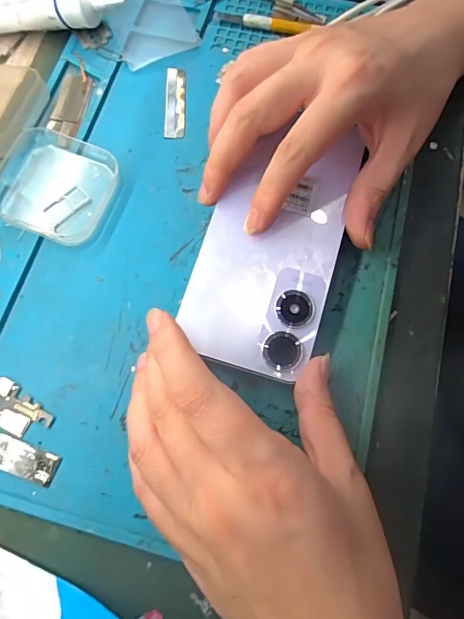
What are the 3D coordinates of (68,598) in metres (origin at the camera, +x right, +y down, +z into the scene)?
(-0.074, 0.131, 0.194)

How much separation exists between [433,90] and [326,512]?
0.685 feet

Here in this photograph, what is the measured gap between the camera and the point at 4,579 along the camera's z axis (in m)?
0.20

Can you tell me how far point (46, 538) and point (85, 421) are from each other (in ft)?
0.18

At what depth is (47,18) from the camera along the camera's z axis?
0.28 meters

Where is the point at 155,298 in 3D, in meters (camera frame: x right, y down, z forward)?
(-0.044, -0.006, 0.244)

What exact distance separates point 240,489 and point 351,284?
0.14 m

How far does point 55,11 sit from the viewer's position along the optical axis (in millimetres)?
278

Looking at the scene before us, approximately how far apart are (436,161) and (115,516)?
10.92 inches

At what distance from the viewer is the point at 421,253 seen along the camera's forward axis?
0.825 feet

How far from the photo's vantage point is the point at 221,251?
0.772 ft

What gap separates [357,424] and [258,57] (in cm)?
19.7

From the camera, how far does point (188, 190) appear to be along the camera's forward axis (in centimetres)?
26.5

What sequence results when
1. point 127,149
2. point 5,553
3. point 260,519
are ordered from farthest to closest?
point 127,149, point 5,553, point 260,519

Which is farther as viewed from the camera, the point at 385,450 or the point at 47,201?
the point at 47,201

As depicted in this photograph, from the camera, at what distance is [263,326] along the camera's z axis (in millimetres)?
225

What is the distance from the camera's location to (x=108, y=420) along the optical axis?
0.728ft

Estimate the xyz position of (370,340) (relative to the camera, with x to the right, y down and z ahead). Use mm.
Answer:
(76, 17, 234)

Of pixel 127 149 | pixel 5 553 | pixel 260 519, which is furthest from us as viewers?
pixel 127 149

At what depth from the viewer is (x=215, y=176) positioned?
23.1 centimetres

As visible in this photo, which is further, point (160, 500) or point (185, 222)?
point (185, 222)

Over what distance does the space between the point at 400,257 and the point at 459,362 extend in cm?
28.3

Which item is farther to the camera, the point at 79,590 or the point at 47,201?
the point at 47,201
